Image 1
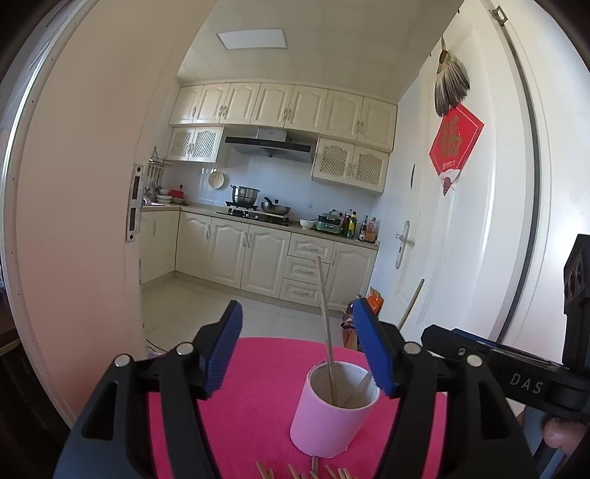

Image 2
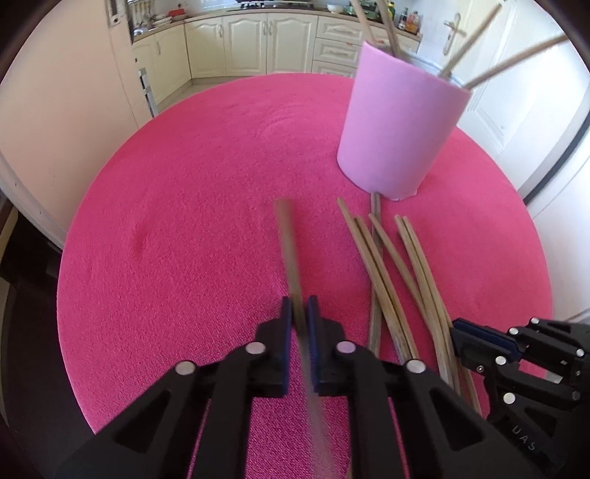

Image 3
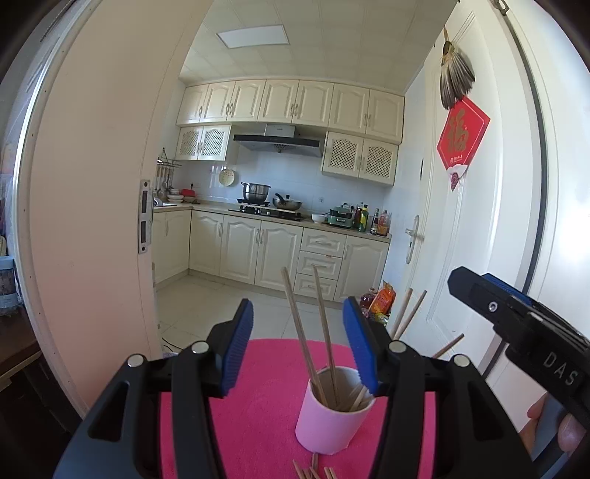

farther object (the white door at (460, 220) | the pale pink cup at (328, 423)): white door
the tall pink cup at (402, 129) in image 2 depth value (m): 0.12
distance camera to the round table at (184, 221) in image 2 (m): 0.14
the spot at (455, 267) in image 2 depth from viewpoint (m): 0.14
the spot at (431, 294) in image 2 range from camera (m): 0.13
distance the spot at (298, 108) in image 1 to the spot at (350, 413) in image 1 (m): 2.43
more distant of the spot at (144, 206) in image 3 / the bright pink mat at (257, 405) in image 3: spot at (144, 206) in image 3
